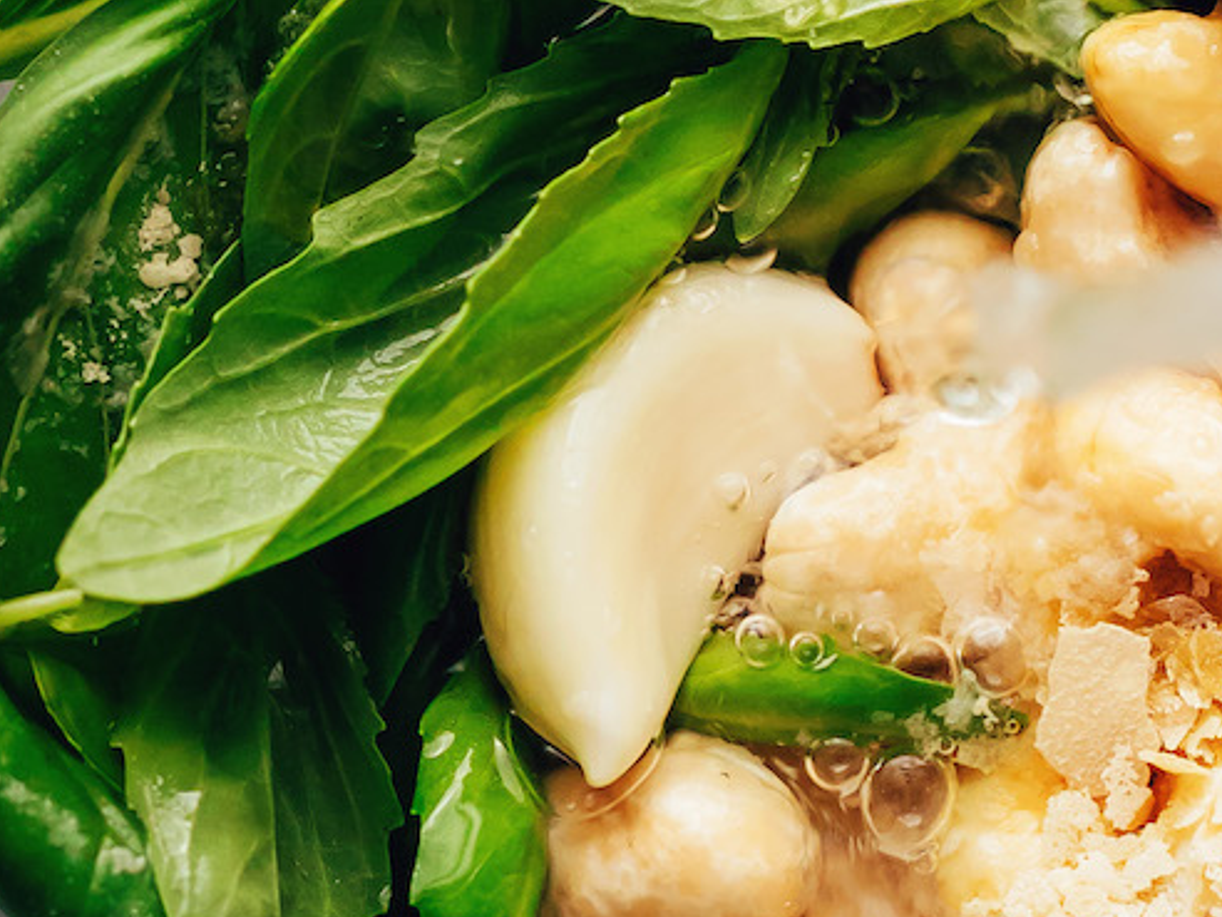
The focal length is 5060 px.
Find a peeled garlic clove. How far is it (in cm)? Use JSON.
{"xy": [659, 498], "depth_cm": 26.7}
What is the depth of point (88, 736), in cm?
26.7
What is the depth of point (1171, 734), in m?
0.268
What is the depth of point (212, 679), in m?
0.267
